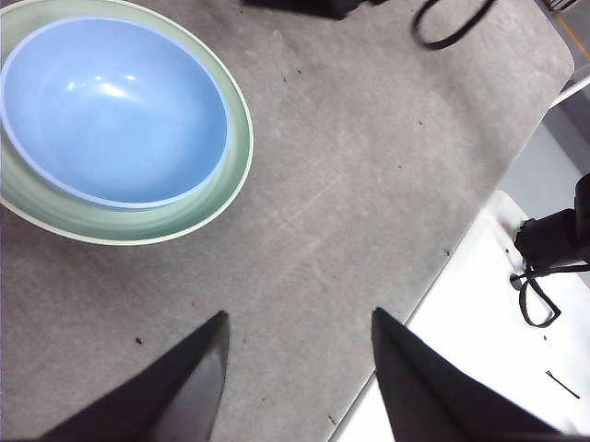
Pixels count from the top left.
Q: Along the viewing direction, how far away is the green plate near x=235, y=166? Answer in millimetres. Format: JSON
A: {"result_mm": 316}
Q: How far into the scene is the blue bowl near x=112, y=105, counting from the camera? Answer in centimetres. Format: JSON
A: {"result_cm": 31.0}
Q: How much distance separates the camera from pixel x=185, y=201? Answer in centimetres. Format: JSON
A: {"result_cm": 29.2}
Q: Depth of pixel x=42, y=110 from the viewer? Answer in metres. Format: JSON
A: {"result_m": 0.269}
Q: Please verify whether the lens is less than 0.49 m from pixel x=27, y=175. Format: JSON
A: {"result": true}
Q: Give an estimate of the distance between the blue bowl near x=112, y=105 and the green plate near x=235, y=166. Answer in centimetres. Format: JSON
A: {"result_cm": 10.0}
